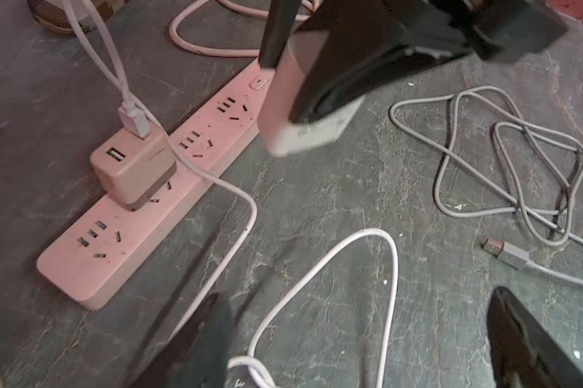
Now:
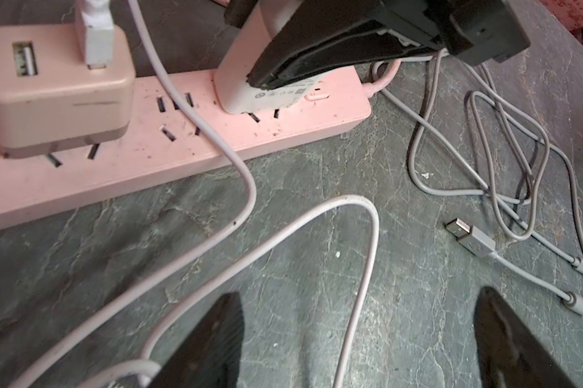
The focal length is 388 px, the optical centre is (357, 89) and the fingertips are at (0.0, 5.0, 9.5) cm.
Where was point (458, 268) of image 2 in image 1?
[500, 281]
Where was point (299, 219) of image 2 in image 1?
[328, 254]
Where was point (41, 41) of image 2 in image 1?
[116, 143]
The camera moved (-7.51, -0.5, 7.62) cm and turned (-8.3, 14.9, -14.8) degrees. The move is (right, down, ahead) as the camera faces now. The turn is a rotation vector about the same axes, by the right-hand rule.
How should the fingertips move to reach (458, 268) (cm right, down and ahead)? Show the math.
Match in image 1: (500, 281)
Lens distortion: small
Corrected for the turn = (500, 281) rotated by (8.3, -14.9, 14.8) degrees = (348, 224)
Shift in x = 348 − 458 = -110 px
Pixels from centre = 348 − 357 = -9 px
Depth = (focal length × move right − pixels from centre × move ahead) ÷ shift = (388 × (-7.51) − (-9) × 7.62) ÷ (-110) = (-2913.88 − (-68.58)) ÷ (-110) = -2845.3 ÷ (-110) = 25.9 cm
Right of the camera ≈ 6.7 cm
Down from the camera ≈ 11.2 cm
Offset = (right, down, depth) − fingertips = (6.7, 11.2, 25.9) − (0.0, 5.0, 9.5) = (6.7, 6.2, 16.4) cm
Between the fingers? no
